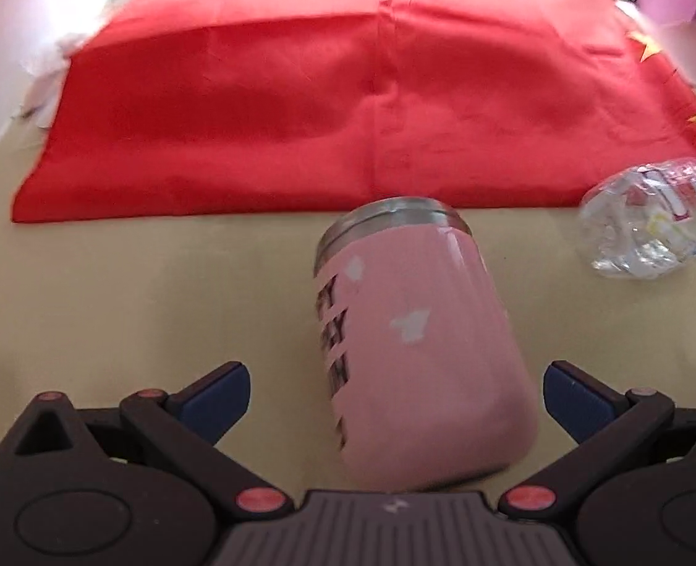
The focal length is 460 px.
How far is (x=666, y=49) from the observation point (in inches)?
15.73

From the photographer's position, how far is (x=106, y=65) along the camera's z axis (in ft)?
1.153

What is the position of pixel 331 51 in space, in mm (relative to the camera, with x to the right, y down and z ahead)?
(-17, -189, 346)

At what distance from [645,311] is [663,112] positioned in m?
0.230

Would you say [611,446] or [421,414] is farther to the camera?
[421,414]

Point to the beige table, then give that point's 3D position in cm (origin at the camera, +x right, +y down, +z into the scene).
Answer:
[122,295], at (-14.4, 1.0, 26.8)

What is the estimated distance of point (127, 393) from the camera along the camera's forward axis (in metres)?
0.234

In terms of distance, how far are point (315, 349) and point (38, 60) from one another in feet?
1.710

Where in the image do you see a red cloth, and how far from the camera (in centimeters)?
(375, 86), 34.1 centimeters

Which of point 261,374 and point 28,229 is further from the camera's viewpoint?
point 28,229

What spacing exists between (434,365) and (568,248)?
16.4 cm

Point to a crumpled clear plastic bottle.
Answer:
(652,222)

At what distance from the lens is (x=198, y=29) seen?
35.3 cm

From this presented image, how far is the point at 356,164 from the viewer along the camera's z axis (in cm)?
30.7

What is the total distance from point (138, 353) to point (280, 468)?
4.20 inches

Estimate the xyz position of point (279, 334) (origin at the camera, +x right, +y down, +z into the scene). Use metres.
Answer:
(-0.038, 0.028, 0.250)

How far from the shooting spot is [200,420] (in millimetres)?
112

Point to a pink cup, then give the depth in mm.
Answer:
[419, 339], 160 mm

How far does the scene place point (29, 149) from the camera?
0.359 meters

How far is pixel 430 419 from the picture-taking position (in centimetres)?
14.6

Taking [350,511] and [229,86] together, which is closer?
[350,511]
